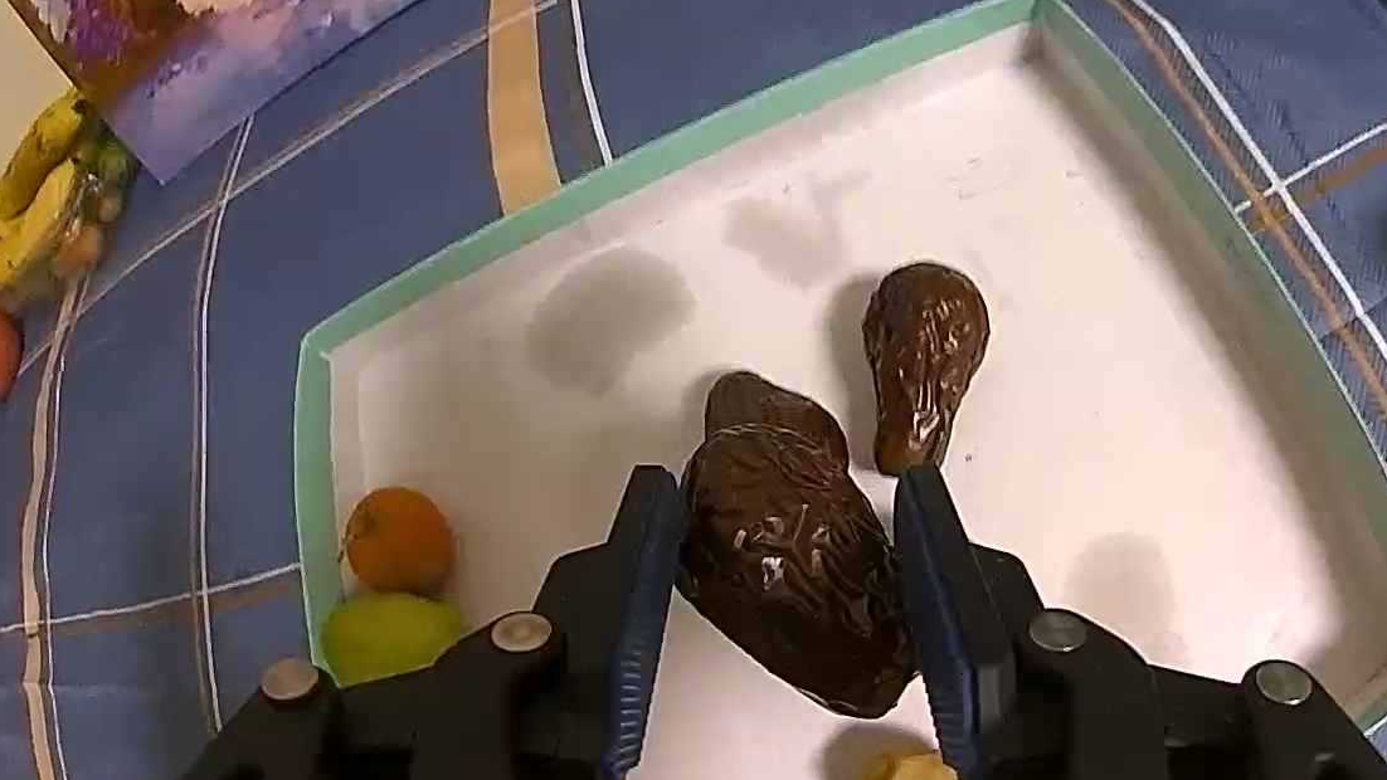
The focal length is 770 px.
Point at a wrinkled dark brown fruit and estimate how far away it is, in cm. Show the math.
Pixel: (924, 330)
Opposite edges: (872, 372), (980, 361)
Size in the image = sqrt((980 - 872)^2 + (372 - 361)^2) = 109 px
Real size ≈ 2.7 cm
Distance = focal length * real size / size in the image = 770 * 2.7 / 109 = 19.1 cm
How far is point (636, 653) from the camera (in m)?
0.083
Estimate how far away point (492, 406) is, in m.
0.244
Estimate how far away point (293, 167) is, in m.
0.345
